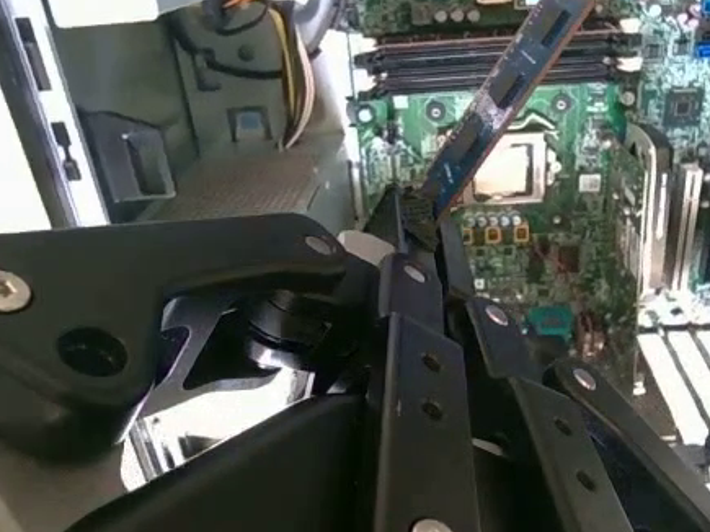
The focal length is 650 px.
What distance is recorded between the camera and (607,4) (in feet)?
1.138

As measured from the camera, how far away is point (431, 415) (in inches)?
3.25

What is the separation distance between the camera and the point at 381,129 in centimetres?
39.8

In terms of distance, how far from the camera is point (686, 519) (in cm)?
8.6

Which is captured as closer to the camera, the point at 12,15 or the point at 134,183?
the point at 12,15

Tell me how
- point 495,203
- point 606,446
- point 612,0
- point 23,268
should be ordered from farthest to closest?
1. point 495,203
2. point 612,0
3. point 606,446
4. point 23,268

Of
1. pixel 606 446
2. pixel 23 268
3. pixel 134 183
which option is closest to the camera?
pixel 23 268

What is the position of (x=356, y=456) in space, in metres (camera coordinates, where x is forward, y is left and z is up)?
(0.079, 0.000, -0.023)

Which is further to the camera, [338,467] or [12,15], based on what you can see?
[12,15]

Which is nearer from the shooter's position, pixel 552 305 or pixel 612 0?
pixel 612 0

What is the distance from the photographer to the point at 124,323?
0.249ft

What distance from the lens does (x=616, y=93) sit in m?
0.371

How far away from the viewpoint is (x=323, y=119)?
0.409m

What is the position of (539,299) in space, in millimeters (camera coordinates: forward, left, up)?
(443, -129, -23)

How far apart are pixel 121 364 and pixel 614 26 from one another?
34.8 cm

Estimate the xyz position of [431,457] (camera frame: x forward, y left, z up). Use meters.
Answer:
(0.073, -0.009, -0.022)

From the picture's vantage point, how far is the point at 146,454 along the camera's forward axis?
0.337 metres

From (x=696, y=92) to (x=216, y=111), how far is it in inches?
11.53

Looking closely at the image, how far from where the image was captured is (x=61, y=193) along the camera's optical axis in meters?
0.272

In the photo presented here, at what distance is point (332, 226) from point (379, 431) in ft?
0.951

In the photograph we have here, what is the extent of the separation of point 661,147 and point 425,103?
0.139 metres

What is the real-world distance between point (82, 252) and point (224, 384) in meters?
0.031
